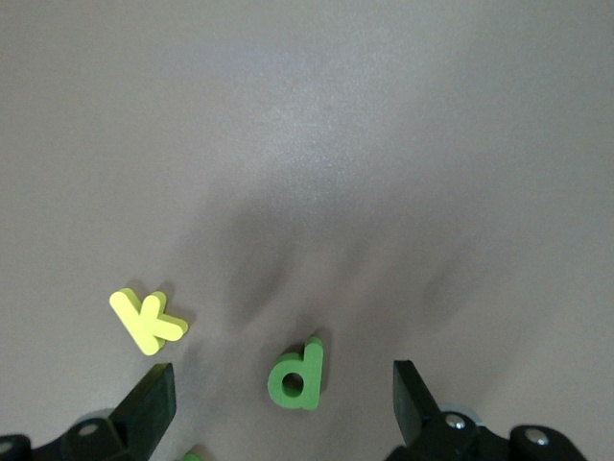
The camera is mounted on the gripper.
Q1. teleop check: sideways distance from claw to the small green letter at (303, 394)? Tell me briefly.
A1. Roughly 0.8 centimetres to the right.

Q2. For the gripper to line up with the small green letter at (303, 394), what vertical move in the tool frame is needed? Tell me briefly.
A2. 1.5 centimetres down.

